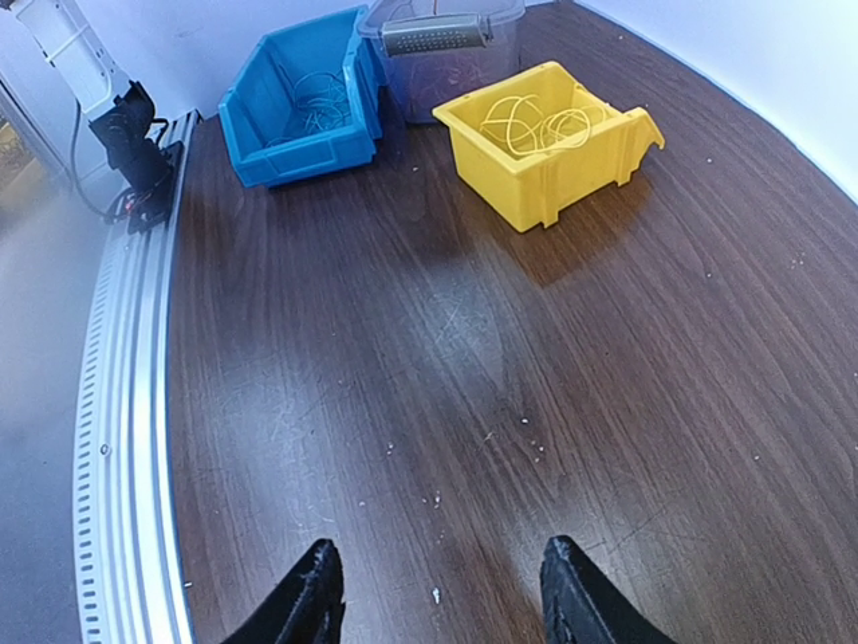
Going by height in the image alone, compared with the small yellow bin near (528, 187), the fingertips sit lower.
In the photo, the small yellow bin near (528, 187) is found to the right of the gripper.
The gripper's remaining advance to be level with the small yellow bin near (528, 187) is 0.277 m.
